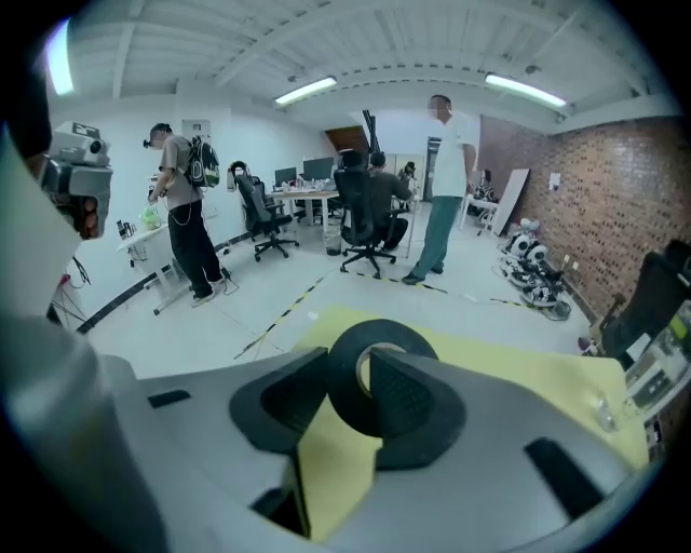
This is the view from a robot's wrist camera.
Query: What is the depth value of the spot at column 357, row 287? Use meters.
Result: 1.55m
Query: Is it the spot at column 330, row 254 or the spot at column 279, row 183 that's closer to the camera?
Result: the spot at column 330, row 254
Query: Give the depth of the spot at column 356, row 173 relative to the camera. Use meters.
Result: 1.20m
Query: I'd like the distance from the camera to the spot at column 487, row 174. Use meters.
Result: 4.20m
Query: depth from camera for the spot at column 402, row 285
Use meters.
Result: 1.56m
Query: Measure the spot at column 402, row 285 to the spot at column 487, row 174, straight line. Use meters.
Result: 6.27m
